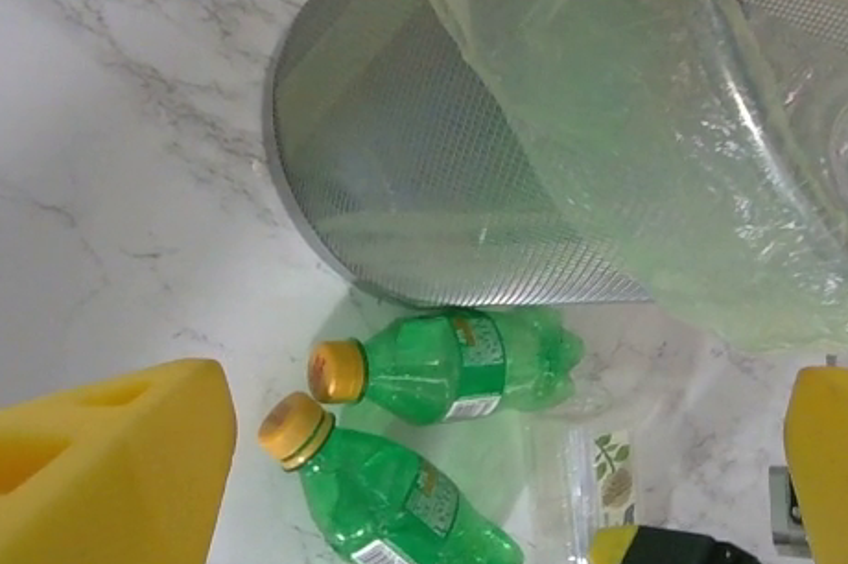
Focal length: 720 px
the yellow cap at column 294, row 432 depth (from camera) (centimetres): 32.2
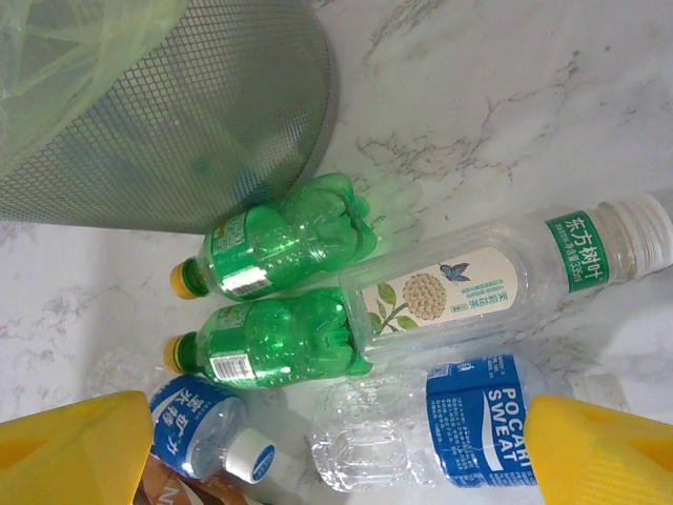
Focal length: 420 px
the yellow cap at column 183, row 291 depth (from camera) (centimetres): 31.5
